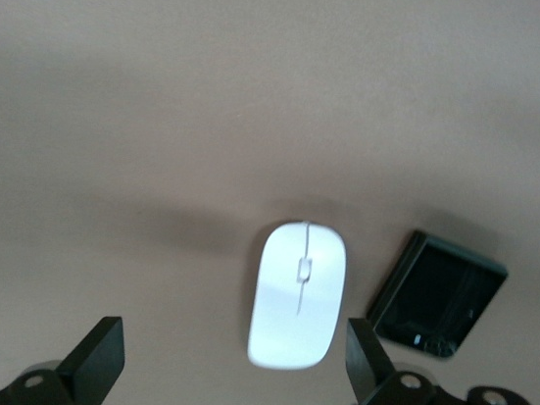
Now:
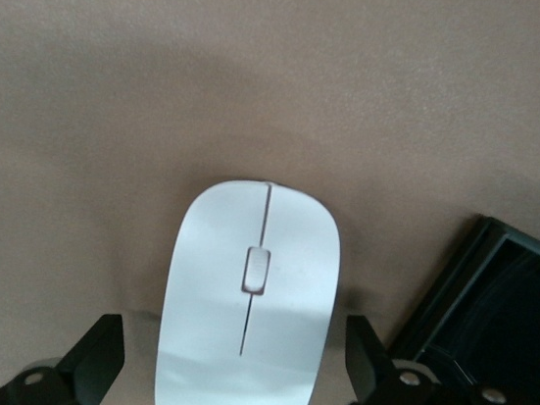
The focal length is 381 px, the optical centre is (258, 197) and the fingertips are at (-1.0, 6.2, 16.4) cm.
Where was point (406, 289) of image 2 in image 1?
[377, 274]
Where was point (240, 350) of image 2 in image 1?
[297, 312]
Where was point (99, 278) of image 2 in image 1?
[213, 284]
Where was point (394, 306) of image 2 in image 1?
[371, 284]
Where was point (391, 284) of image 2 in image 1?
[369, 272]
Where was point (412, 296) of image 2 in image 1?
[380, 278]
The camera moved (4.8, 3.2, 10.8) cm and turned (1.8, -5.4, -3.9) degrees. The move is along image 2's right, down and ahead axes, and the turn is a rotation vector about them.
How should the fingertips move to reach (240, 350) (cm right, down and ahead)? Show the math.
Match in image 1: (297, 312)
Lens distortion: small
With the camera's turn undone = (297, 312) rotated by (-1.8, 5.4, 3.9) degrees = (326, 331)
Disparity in x = 326 - 240 = 86 px
Pixels from centre = 326 - 258 = 68 px
Depth = (focal length * move right - pixels from centre * move ahead) / disparity = (381 * 4.8 - 68 * 10.8) / 86 = (1828.8 - 734.4) / 86 = 1094.4 / 86 = 12.7 cm
Right of the camera = (x - centre x) * depth / focal length = (240 - 258) * 12.7 / 381 = -0.6 cm
Down from the camera = (y - centre y) * depth / focal length = (350 - 197) * 12.7 / 381 = 5.1 cm
From the fingertips = (right, down, depth) - fingertips = (-0.6, 5.1, 12.7) - (-1.0, 6.2, 16.4) = (0.4, -1.1, -3.7) cm
If I closed now, would that point be between the fingertips? maybe
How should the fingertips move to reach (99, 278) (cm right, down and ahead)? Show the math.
Match in image 1: (213, 284)
Lens distortion: small
With the camera's turn undone = (213, 284) rotated by (-1.8, 5.4, 3.9) degrees = (243, 294)
Disparity in x = 243 - 99 = 144 px
Pixels from centre = 243 - 258 = -15 px
Depth = (focal length * move right - pixels from centre * move ahead) / disparity = (381 * 4.8 - (-15) * 10.8) / 144 = (1828.8 - (-162)) / 144 = 1990.8 / 144 = 13.8 cm
Right of the camera = (x - centre x) * depth / focal length = (99 - 258) * 13.8 / 381 = -5.8 cm
Down from the camera = (y - centre y) * depth / focal length = (278 - 197) * 13.8 / 381 = 2.9 cm
From the fingertips = (right, down, depth) - fingertips = (-5.8, 2.9, 13.8) - (-1.0, 6.2, 16.4) = (-4.8, -3.3, -2.6) cm
If I closed now, would that point be between the fingertips? no
